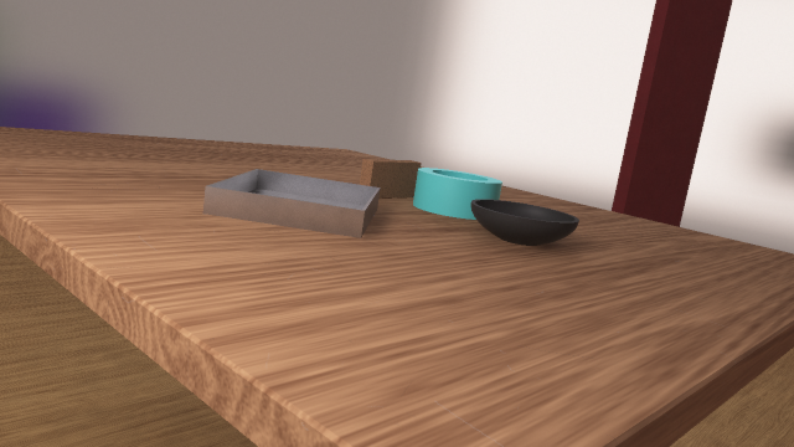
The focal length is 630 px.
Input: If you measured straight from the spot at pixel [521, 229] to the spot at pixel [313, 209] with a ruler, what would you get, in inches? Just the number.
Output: 8.4
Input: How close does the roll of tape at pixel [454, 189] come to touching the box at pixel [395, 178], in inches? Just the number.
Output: 1.0
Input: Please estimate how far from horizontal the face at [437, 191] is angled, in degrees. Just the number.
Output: 90
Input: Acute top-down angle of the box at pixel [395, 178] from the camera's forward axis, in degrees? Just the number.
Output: 37
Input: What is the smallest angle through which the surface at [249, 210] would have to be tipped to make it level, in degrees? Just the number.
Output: 90
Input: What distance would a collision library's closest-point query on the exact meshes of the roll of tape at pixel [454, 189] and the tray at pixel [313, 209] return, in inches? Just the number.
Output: 2.9
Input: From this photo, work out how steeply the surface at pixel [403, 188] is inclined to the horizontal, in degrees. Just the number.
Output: 90
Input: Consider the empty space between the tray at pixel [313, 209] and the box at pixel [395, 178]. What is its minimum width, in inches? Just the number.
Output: 2.6
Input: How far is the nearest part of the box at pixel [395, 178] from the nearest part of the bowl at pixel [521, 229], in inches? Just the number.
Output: 6.5
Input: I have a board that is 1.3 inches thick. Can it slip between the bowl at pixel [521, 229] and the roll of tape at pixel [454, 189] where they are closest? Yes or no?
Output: Yes.
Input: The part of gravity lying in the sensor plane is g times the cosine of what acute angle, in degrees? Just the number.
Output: 11
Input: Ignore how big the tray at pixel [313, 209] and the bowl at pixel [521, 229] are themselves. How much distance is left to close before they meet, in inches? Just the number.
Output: 4.2
